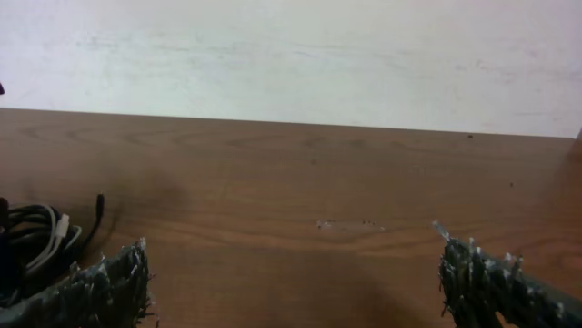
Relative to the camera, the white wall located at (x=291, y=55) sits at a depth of 54.8 centimeters.
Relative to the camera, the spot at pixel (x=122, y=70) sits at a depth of 57.9 centimeters.
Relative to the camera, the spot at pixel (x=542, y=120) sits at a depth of 58.3 centimeters.
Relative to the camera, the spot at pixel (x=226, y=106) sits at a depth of 60.3 centimeters.
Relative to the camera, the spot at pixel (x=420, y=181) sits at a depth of 44.4 centimeters.
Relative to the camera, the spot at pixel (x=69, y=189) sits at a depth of 39.4 centimeters.
